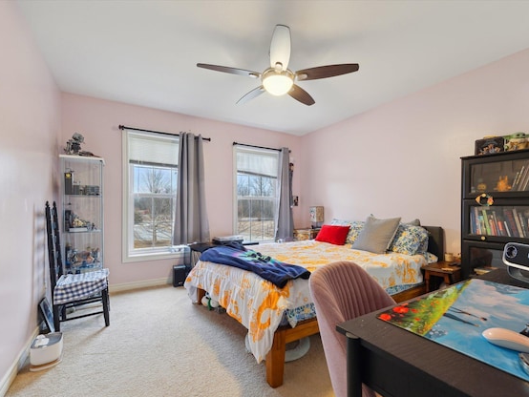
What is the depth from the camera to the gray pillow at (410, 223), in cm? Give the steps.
Edges: (402, 222), (420, 222)
Actual span across the view: about 22.8 cm
Apparent span = 420 - 402 = 18 px
Focal length: about 260 px
Distance = focal length * actual span / apparent span = 260 * 22.8 / 18 = 329.3 cm
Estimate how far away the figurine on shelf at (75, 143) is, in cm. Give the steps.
Edges: (77, 132), (71, 154)
Actual span across the view: about 26.0 cm
Apparent span = sqrt((77 - 71)^2 + (154 - 132)^2) = 23 px
Distance = focal length * actual span / apparent span = 260 * 26.0 / 23 = 293.9 cm
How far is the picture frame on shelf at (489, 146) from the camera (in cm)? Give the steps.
Edges: (474, 147), (504, 143)
Actual span across the view: about 29.5 cm
Apparent span = sqrt((504 - 474)^2 + (147 - 143)^2) = 30 px
Distance = focal length * actual span / apparent span = 260 * 29.5 / 30 = 255.7 cm
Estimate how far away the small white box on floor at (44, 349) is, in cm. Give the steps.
Edges: (46, 334), (46, 368)
Actual span across the view: about 25.8 cm
Apparent span = 368 - 334 = 34 px
Distance = focal length * actual span / apparent span = 260 * 25.8 / 34 = 197.3 cm
